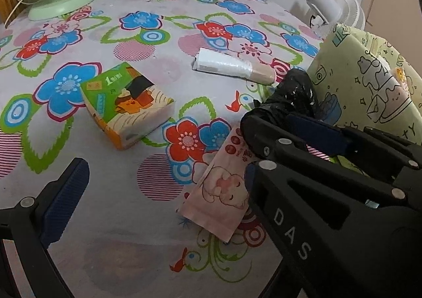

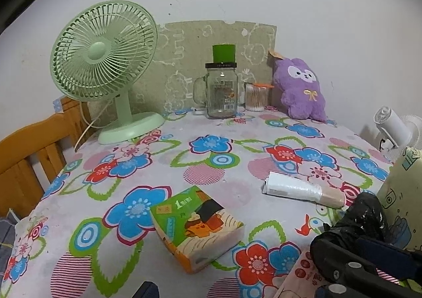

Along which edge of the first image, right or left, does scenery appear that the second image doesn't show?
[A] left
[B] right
B
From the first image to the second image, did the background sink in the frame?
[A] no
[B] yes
B
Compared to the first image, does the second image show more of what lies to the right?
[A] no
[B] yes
A
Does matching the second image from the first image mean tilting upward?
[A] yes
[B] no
A
